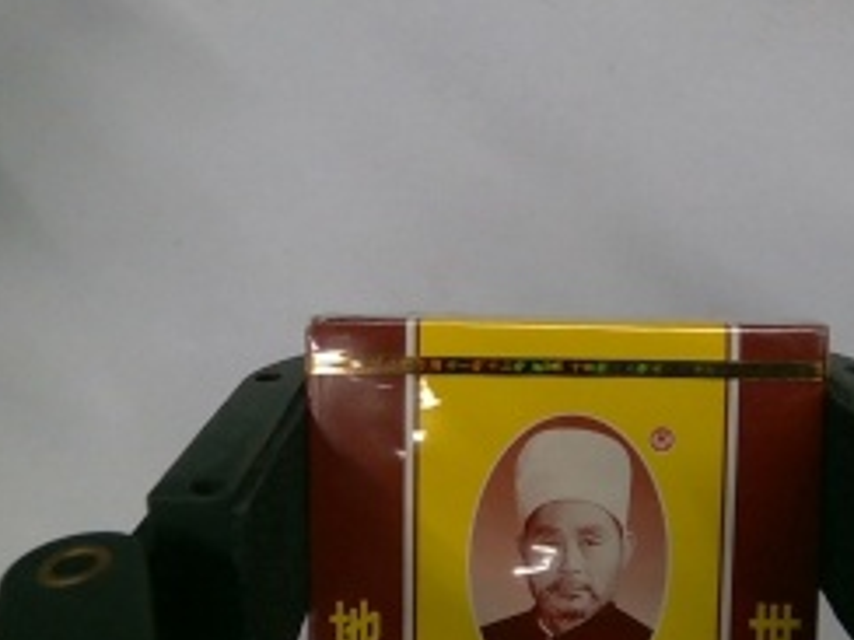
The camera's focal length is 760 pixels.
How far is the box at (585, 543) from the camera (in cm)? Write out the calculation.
Actual size ~ 5.6 cm
Edge pixels: (313, 543), (817, 543)
Apparent size = 817 - 313 = 504 px
Distance = focal length * actual size / apparent size = 760 * 5.6 / 504 = 8.4 cm
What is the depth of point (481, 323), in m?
0.084
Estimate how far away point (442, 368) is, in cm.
8.4
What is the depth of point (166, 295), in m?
0.168
